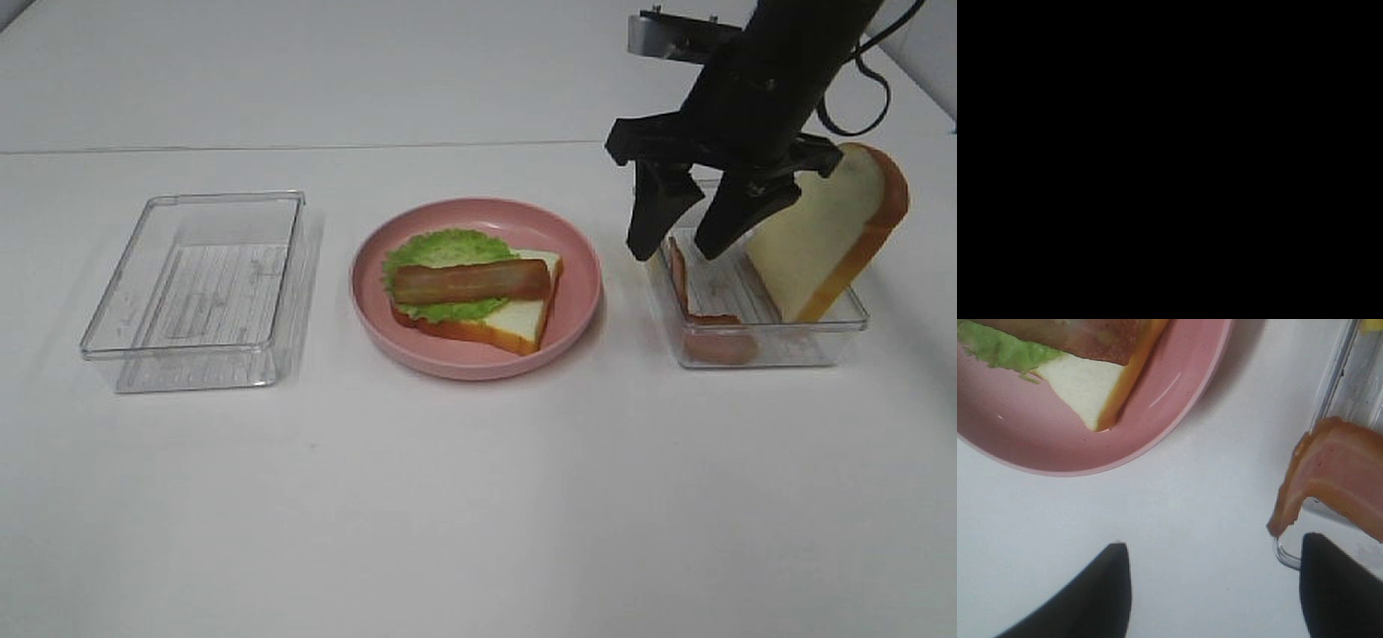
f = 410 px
Query: pointing line of jaws within 4cm of the loose bacon strip at (1356, 488)
Result: no
Query: Forward distance along the approach axis, fingertips to the loose bacon strip at (1356, 488)? (Unit: centimeters) A rough figure will do.
Result: 7cm
